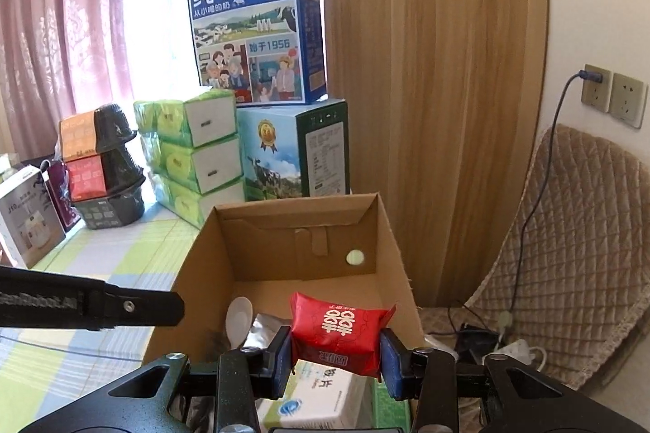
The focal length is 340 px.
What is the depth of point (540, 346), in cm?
58.9
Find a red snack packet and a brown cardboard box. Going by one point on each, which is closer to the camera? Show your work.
Red snack packet: pixel (330, 334), depth ≈ 13.1 cm
Brown cardboard box: pixel (267, 250), depth ≈ 44.7 cm
Depths: 13.1 < 44.7
Closer to the camera: red snack packet
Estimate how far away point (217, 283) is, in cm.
40.6
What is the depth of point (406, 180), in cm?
74.1
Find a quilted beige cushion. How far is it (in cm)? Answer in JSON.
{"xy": [606, 236], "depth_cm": 43.1}
